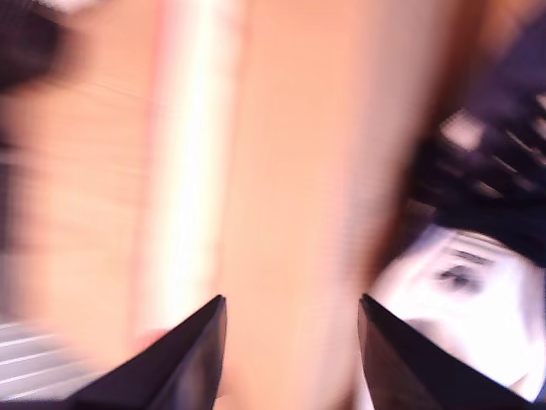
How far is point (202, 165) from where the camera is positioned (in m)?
0.388

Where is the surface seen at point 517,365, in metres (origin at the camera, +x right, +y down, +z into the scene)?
(0.133, 0.088, 0.246)

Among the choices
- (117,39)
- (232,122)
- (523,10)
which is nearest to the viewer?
(523,10)

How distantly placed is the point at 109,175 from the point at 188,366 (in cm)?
47.0

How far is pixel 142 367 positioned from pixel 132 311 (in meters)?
0.436

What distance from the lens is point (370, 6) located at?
239 millimetres

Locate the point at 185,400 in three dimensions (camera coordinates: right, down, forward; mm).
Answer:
(-18, 40, 95)

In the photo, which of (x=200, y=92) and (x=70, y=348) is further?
(x=70, y=348)

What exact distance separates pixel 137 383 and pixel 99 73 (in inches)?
20.67

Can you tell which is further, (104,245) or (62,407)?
(104,245)

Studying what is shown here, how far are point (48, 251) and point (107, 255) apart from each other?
5.07 inches

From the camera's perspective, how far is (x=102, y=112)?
53.9cm

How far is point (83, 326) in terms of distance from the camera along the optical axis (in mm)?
555

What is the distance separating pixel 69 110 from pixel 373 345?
1.855 ft

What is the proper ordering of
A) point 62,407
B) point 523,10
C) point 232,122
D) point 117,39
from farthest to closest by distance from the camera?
point 117,39, point 232,122, point 523,10, point 62,407

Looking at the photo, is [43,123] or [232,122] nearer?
[232,122]

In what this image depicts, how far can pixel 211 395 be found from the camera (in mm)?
113

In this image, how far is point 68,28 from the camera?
565 mm

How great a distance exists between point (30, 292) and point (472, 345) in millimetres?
582

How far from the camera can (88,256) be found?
55.0cm

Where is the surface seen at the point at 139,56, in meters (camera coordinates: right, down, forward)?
(-0.142, -0.159, 0.496)

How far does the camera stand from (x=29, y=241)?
63.5 cm

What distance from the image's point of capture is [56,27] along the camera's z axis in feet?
1.845
